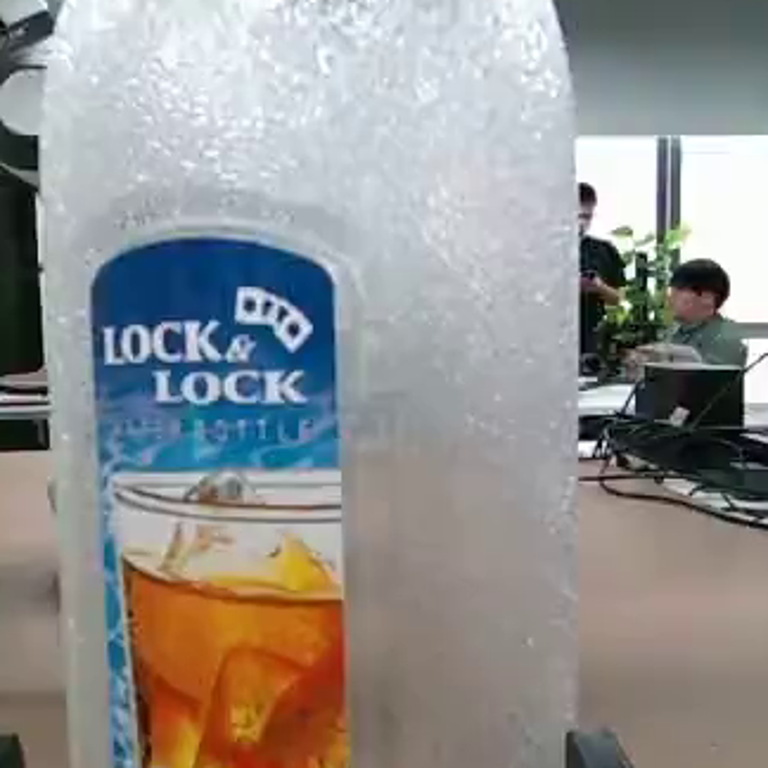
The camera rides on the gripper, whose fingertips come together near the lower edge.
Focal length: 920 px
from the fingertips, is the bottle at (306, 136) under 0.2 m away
Yes.
